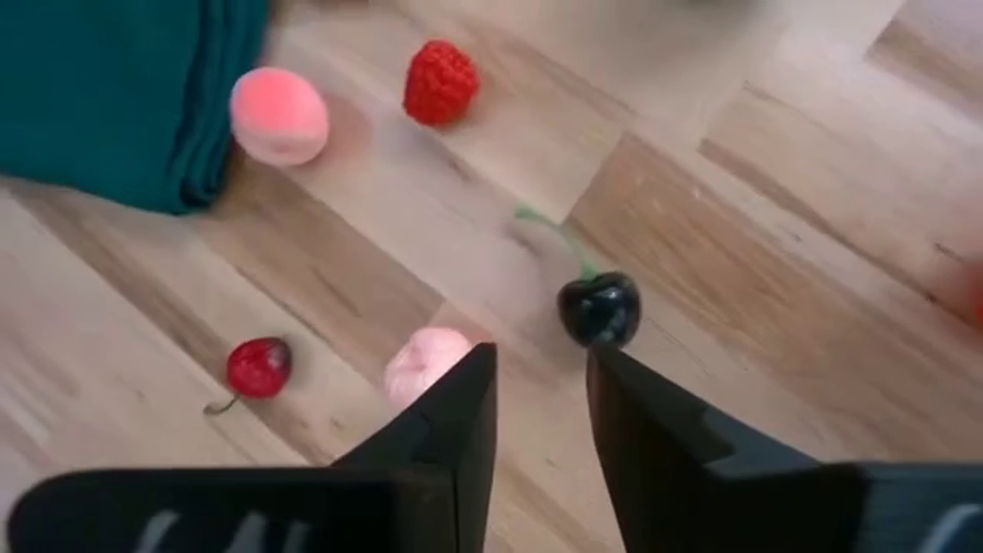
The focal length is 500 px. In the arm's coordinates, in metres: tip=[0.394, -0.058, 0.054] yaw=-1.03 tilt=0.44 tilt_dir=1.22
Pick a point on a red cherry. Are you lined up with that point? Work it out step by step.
Red cherry: pixel (258, 366)
Going straight down, the gripper lands at: (578, 334)
Offset right in the image ≈ -0.116 m
Offset up in the image ≈ -0.017 m
Image right, in the arm's axes = (cos(yaw), sin(yaw)) = (cos(-1.03), sin(-1.03)) = (0.515, -0.857)
Image up, in the arm's axes = (-sin(yaw), cos(yaw)) = (0.857, 0.515)
Move = offset right × image right + offset up × image up = -0.116 × (0.515, -0.857) + (-0.017) × (0.857, 0.515) = (-0.074, 0.091) m
Target = tip + move = (0.394, -0.058) + (-0.074, 0.091) = (0.320, 0.033) m
Length of the move = √((-0.074)² + 0.091²) = 0.117 m
Lined up (within 0.02 m)? 0.117 ≥ 0.02, so no
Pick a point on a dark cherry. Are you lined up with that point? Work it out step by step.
Dark cherry: pixel (599, 309)
Going straight down, the gripper lands at: (578, 334)
Offset right in the image ≈ 0.006 m
Offset up in the image ≈ 0.008 m
Image right, in the arm's axes = (cos(yaw), sin(yaw)) = (cos(-1.03), sin(-1.03)) = (0.515, -0.857)
Image up, in the arm's axes = (-sin(yaw), cos(yaw)) = (0.857, 0.515)
Move = offset right × image right + offset up × image up = 0.006 × (0.515, -0.857) + 0.008 × (0.857, 0.515) = (0.010, -0.001) m
Target = tip + move = (0.394, -0.058) + (0.010, -0.001) = (0.404, -0.059) m
Length of the move = √(0.010² + (-0.001)²) = 0.010 m
Lined up (within 0.02 m)? 0.010 < 0.02, so yes
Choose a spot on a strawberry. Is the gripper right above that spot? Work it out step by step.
Strawberry: pixel (441, 80)
Going straight down, the gripper lands at: (578, 334)
Offset right in the image ≈ -0.042 m
Offset up in the image ≈ 0.079 m
Image right, in the arm's axes = (cos(yaw), sin(yaw)) = (cos(-1.03), sin(-1.03)) = (0.515, -0.857)
Image up, in the arm's axes = (-sin(yaw), cos(yaw)) = (0.857, 0.515)
Move = offset right × image right + offset up × image up = -0.042 × (0.515, -0.857) + 0.079 × (0.857, 0.515) = (0.046, 0.077) m
Target = tip + move = (0.394, -0.058) + (0.046, 0.077) = (0.440, 0.019) m
Length of the move = √(0.046² + 0.077²) = 0.090 m
Lined up (within 0.02 m)? 0.090 ≥ 0.02, so no
